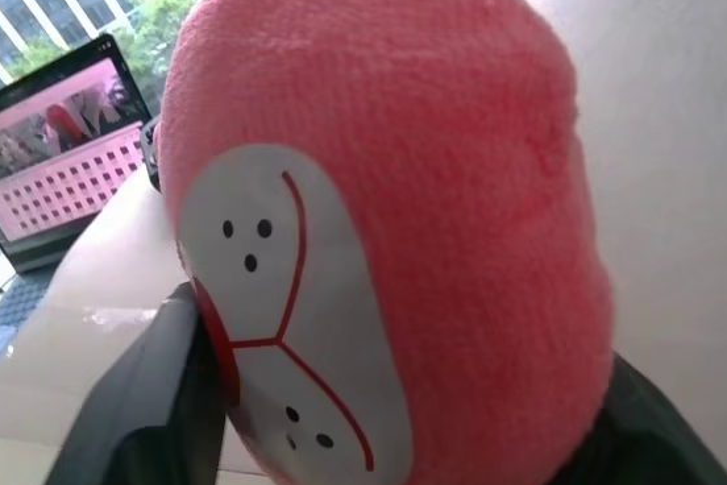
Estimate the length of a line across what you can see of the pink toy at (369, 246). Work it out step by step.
Real span ~ 5.3 cm
Opposite edges: (189, 277), (592, 209)
Span in the image = sqrt((592 - 189)**2 + (277 - 209)**2) = 409 px
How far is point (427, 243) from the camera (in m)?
0.056
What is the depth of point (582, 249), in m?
0.058
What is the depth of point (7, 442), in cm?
23.4
